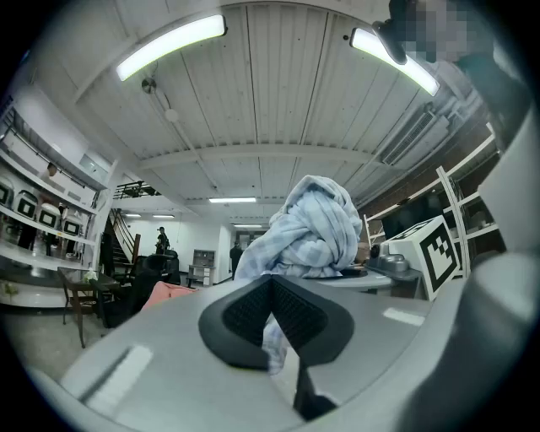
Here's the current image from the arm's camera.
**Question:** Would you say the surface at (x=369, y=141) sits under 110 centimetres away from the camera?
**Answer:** No

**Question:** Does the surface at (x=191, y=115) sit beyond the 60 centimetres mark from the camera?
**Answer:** Yes

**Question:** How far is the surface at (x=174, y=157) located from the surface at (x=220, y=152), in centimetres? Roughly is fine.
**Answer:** 97 centimetres

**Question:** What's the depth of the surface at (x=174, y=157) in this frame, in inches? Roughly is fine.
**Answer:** 78 inches

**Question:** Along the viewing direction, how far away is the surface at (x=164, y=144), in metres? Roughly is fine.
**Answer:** 1.82 metres

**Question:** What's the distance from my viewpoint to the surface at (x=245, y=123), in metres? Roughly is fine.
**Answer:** 1.69 metres

